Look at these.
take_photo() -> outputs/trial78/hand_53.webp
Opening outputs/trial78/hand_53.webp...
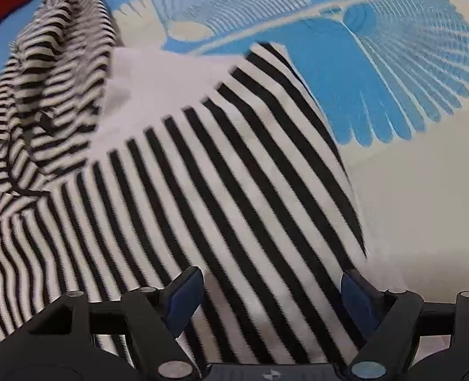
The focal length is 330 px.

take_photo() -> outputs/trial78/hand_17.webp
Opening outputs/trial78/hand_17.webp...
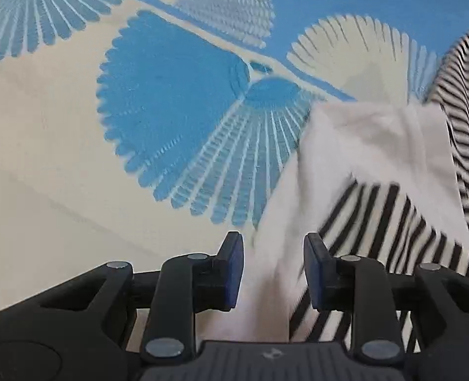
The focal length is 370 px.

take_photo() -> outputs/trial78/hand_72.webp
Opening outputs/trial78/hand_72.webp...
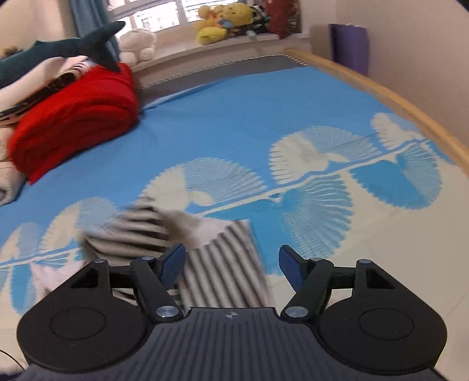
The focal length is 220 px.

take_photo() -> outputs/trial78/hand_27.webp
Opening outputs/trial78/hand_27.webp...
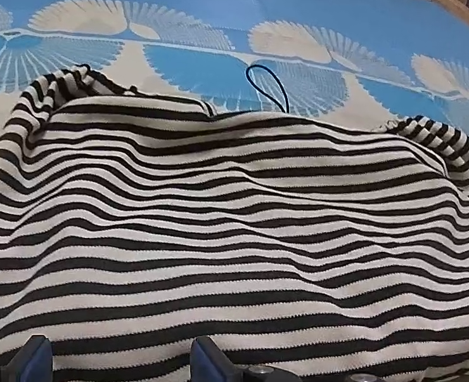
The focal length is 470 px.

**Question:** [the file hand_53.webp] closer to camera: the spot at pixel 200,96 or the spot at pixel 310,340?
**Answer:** The spot at pixel 310,340.

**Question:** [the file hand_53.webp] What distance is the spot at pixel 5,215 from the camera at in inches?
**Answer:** 10.0 inches.

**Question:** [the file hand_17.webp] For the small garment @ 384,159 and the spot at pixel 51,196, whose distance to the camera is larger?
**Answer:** The small garment @ 384,159.

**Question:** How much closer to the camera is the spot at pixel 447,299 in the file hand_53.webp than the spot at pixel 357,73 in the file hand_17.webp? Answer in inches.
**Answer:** 7.5 inches.

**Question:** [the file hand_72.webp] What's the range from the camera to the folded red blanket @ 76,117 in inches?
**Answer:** 21.5 inches.

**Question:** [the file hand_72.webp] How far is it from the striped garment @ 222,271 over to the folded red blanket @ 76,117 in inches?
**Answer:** 26.2 inches.

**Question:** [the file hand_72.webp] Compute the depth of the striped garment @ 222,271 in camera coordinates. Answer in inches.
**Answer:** 12.1 inches.

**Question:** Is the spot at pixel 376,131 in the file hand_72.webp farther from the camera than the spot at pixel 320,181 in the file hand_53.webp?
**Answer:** Yes.

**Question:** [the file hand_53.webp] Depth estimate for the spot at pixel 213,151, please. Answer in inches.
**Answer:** 8.1 inches.

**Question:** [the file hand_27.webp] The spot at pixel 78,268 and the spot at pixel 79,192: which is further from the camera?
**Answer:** The spot at pixel 79,192.

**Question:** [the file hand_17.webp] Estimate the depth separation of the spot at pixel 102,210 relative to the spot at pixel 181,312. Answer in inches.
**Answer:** 6.6 inches.

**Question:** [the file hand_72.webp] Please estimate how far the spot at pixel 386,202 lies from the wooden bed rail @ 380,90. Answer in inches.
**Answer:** 18.9 inches.

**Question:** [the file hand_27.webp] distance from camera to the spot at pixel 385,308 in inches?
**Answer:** 10.2 inches.

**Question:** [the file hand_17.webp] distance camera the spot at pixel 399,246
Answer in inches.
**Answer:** 10.6 inches.

